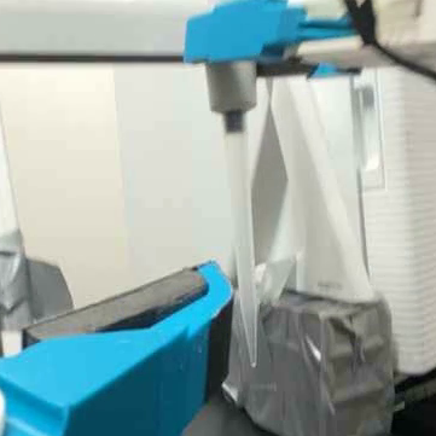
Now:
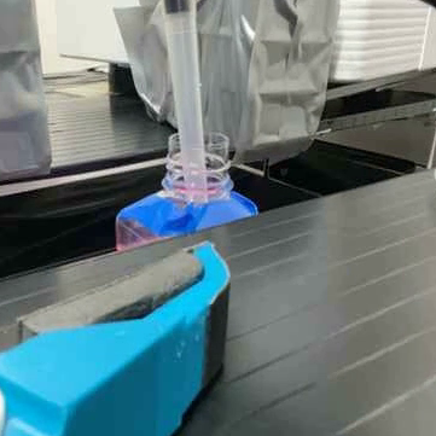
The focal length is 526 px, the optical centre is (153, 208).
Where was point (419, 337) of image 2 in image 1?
out of view
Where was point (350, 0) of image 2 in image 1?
[399, 304]
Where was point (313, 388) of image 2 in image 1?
out of view
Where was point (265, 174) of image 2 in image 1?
hidden
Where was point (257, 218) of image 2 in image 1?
out of view
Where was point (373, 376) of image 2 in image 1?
out of view
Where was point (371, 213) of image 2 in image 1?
out of view
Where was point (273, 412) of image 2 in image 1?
out of view
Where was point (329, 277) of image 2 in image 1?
out of view
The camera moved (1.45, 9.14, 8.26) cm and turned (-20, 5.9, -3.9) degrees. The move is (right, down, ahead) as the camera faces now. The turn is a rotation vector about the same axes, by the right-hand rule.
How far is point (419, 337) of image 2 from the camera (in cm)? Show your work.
Same point in image 1: out of view, so can't triangulate
Estimated depth ≈ 17.7 cm
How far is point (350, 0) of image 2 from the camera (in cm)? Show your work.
Same point in image 1: (399, 304)
Lens distortion: small
Without the rotation = (399, 304) rotated by (20, -5.9, 3.9) degrees = (334, 132)
Parallax in y = 132 - 0 = 132 px
Pixels from centre = 132 - 208 = -76 px
Depth = (focal length · move down - pixels from centre · move ahead) / parallax = (526 · 9.14 - (-76) · 8.26) / 132 = (4807.64 - (-627.76)) / 132 = 5435.4 / 132 = 41.2 cm
